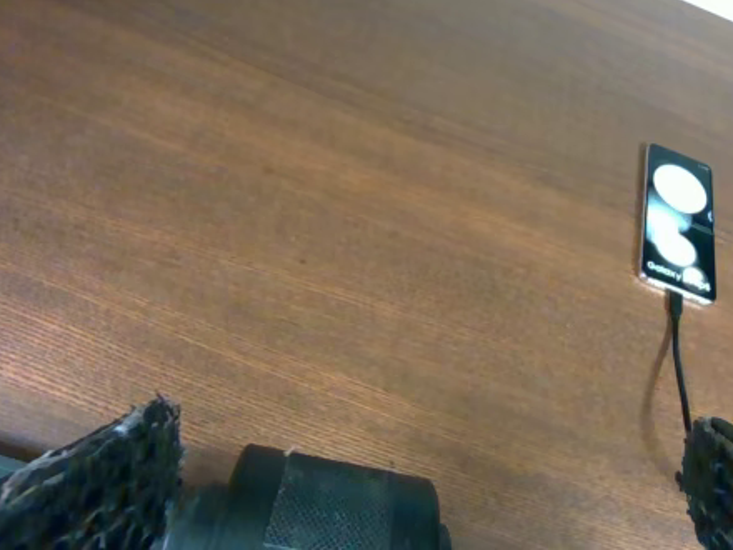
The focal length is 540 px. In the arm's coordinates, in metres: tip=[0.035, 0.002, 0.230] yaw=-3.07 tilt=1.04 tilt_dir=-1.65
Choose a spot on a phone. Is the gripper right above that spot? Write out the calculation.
Phone: at (677, 265)
Spot straight below the gripper: (324, 541)
Gap right in the picture ≈ 0.273 m
Gap up in the picture ≈ 0.217 m
Picture right, in the arm's axes = (cos(yaw), sin(yaw)) = (cos(-3.07), sin(-3.07)) = (-0.997, -0.072)
Picture up, in the arm's axes = (-sin(yaw), cos(yaw)) = (0.072, -0.997)
Move = gap right × picture right + gap up × picture up = 0.273 × (-0.997, -0.072) + 0.217 × (0.072, -0.997) = (-0.257, -0.236) m
Target = tip + move = (0.035, 0.002) + (-0.257, -0.236) = (-0.222, -0.234) m
Length of the move = √((-0.257)² + (-0.236)²) = 0.349 m
Lined up (within 0.02 m)? 0.349 ≥ 0.02, so no
